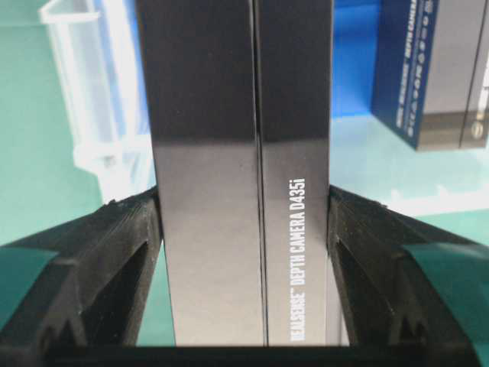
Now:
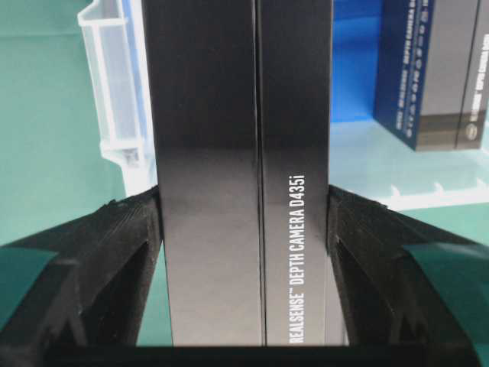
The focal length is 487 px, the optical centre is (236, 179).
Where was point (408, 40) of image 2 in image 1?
[410, 31]
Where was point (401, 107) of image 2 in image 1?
[402, 103]
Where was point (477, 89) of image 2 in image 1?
[483, 85]
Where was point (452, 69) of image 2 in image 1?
[458, 64]
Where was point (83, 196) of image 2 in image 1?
[65, 195]
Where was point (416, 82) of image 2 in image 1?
[418, 78]
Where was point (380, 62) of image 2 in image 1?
[380, 53]
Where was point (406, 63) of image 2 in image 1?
[407, 56]
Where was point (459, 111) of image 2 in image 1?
[464, 109]
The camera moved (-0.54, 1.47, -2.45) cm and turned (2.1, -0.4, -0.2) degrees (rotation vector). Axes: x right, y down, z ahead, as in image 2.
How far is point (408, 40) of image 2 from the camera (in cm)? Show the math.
Same point in image 1: (410, 31)
Lens distortion: small
With the camera's turn undone = (410, 31) rotated by (-2.1, 0.4, 0.2) degrees = (413, 51)
Shift in y = 51 − 40 = 11 px
Pixels from centre = 51 − 179 = -128 px
Depth = (focal length × move down − pixels from centre × move ahead) ÷ shift = (487 × 1.47 − (-128) × (-2.45)) ÷ 11 = (715.89 − 313.6) ÷ 11 = 402.29 ÷ 11 = 36.6 cm
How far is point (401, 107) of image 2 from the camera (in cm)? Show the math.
Same point in image 1: (402, 103)
Lens distortion: small
With the camera's turn undone = (402, 103) rotated by (-2.1, 0.4, 0.2) degrees = (405, 122)
Shift in y = 122 − 107 = 15 px
Pixels from centre = 122 − 179 = -57 px
Depth = (focal length × move down − pixels from centre × move ahead) ÷ shift = (487 × 1.47 − (-57) × (-2.45)) ÷ 15 = (715.89 − 139.65) ÷ 15 = 576.24 ÷ 15 = 38.4 cm
